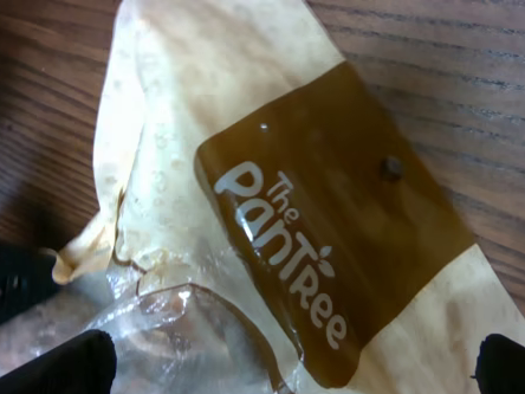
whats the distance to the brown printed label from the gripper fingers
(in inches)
Approx. 1.4 in

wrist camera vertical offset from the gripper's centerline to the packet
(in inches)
Up by 1.1 in

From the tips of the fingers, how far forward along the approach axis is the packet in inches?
Approx. 0.7 in

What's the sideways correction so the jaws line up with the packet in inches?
Left by 0.2 in

